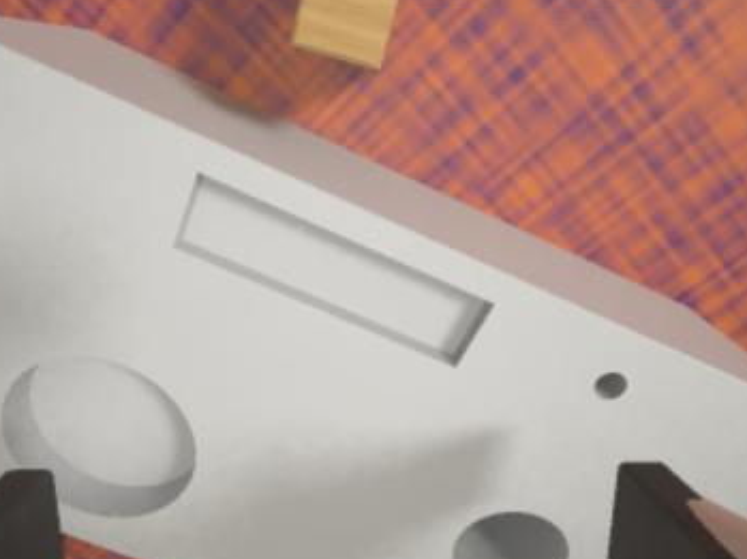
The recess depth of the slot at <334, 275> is 0.5 cm.
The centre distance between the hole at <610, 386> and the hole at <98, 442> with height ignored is 11.7 cm.
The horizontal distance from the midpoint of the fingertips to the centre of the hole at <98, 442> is 6.1 cm.
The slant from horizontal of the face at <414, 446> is 0 degrees.
